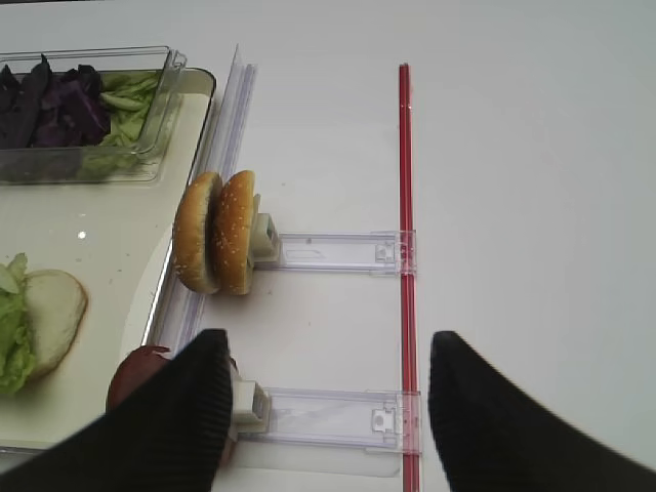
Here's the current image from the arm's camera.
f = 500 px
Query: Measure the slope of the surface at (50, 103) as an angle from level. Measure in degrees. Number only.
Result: 26
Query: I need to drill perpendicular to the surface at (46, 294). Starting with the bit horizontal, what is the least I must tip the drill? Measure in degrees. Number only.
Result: 87
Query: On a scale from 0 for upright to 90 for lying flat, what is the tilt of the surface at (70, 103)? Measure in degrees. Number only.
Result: 55
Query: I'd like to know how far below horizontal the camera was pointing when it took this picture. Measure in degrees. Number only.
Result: 58
